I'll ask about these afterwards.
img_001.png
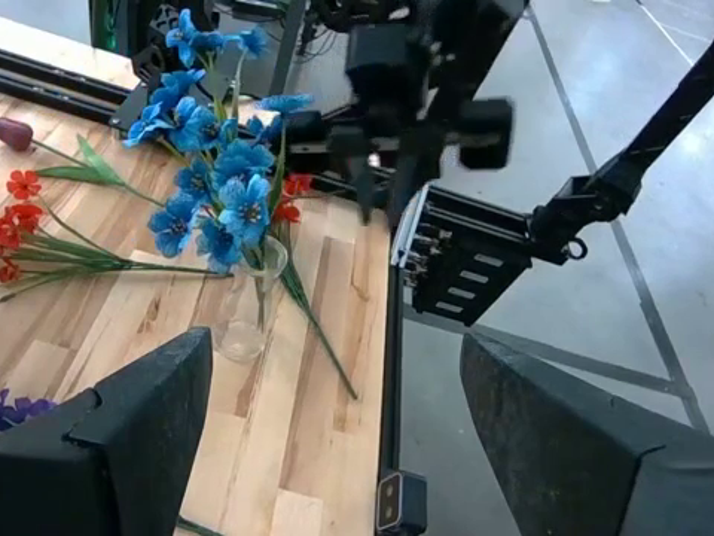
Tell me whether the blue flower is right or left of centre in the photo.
Left
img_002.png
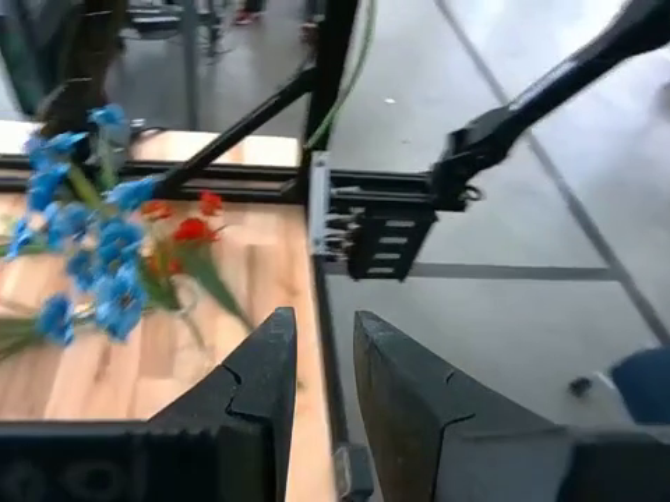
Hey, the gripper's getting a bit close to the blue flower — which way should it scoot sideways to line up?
Left
